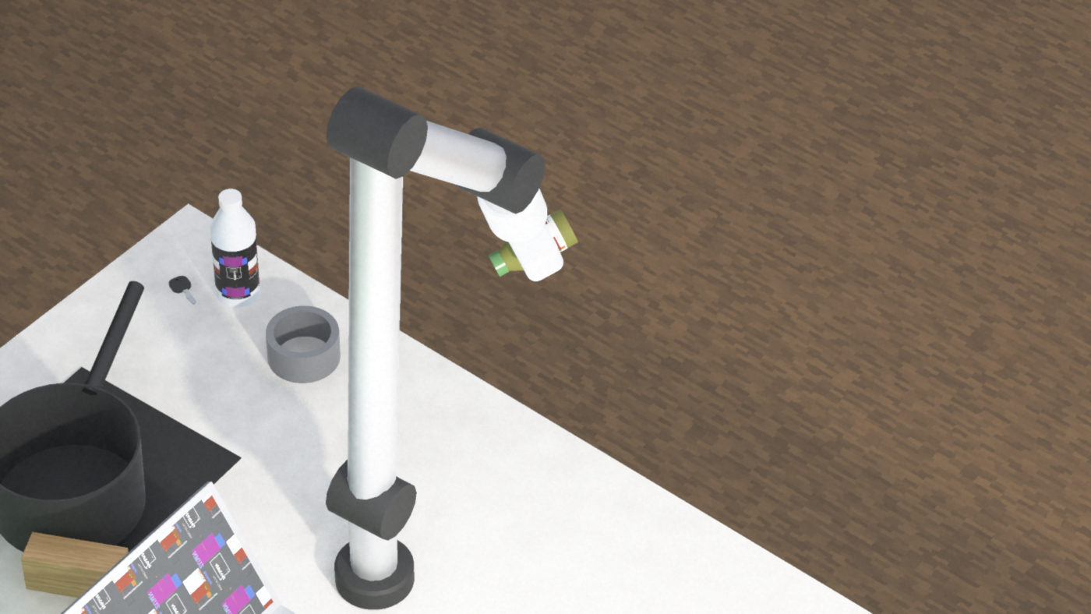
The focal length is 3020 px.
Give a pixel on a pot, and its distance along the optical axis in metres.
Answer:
(73, 454), 3.896 metres

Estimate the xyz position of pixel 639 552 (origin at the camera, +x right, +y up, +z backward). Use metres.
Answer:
(0.118, -0.309, -3.799)

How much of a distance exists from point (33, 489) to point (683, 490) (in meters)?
1.455

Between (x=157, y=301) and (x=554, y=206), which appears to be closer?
(x=157, y=301)

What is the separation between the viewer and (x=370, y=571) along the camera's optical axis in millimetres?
3704

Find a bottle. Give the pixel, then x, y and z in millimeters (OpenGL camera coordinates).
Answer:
(234,252), at (-413, 72, -4022)

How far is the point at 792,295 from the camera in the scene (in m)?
5.333

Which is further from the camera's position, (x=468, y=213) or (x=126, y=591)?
(x=468, y=213)

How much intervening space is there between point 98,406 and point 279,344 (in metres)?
0.297

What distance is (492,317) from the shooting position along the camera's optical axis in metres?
5.286

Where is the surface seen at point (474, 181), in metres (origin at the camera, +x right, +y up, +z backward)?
(-0.080, 0.142, -3.431)

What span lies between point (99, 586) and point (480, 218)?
202.6cm

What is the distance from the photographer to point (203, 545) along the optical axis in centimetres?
364.0

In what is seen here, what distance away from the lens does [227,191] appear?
3998mm

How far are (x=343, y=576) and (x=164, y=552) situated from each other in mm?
241

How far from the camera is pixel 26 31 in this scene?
5.813 meters

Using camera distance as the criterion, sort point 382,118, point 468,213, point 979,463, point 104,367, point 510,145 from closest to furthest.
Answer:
point 382,118
point 510,145
point 104,367
point 979,463
point 468,213

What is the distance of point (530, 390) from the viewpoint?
5.164 m

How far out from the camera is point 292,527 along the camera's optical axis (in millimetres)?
3821
